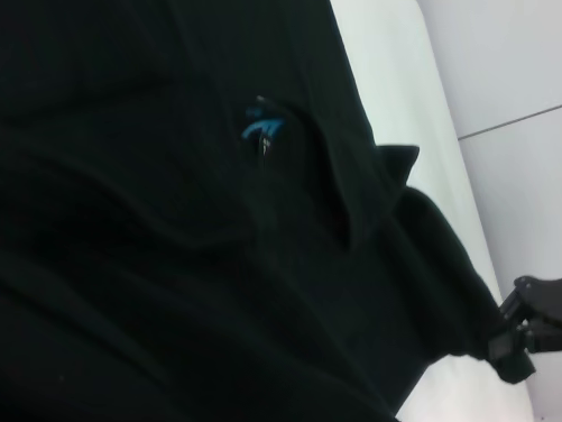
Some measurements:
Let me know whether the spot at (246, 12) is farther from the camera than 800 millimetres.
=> No.
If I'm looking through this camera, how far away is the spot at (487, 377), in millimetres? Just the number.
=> 692
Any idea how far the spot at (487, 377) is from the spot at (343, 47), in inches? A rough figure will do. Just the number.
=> 15
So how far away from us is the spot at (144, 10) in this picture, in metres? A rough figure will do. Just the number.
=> 0.31
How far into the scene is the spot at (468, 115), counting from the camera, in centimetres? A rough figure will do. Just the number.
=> 91
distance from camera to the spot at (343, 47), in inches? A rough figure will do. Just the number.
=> 21
